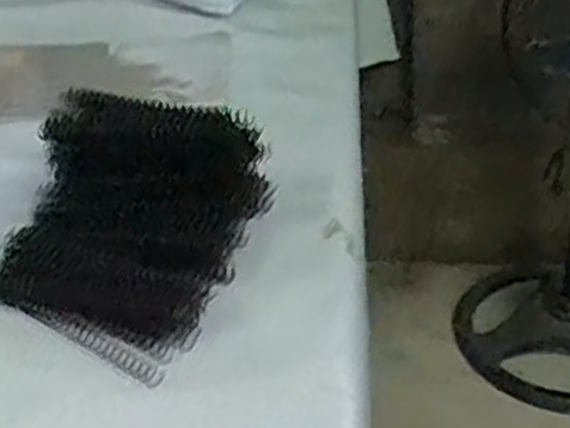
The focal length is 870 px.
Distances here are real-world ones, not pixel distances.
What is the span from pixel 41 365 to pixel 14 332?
4.1 cm

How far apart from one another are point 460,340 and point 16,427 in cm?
136.9

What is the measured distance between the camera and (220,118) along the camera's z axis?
677 millimetres

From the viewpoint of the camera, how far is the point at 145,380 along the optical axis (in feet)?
1.773

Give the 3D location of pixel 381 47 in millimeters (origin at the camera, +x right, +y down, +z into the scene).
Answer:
(208, -358, 1868)

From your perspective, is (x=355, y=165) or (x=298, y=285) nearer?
(x=298, y=285)

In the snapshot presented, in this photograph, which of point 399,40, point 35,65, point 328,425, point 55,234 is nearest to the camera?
point 328,425

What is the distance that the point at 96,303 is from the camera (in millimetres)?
600

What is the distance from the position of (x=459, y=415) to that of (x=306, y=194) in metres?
1.048

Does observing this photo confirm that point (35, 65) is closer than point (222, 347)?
No

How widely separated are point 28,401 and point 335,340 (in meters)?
0.197

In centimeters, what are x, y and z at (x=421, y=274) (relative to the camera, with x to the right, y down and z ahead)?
(30.0, 13.3, 190.8)

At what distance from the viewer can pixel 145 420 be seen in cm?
51.4

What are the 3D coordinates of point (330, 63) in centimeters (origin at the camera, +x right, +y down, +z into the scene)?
(4.8, -15.9, 92.2)

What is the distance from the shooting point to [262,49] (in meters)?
0.922

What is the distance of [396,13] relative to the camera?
1.777 meters

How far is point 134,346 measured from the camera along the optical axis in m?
0.560

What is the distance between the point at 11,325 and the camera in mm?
589

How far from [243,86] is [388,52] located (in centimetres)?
101.7

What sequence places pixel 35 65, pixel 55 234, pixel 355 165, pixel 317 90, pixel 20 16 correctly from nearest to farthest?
pixel 55 234
pixel 355 165
pixel 317 90
pixel 35 65
pixel 20 16

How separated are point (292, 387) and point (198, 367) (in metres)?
0.061

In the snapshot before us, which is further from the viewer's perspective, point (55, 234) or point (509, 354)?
point (509, 354)

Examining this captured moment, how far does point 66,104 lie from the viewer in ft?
2.201
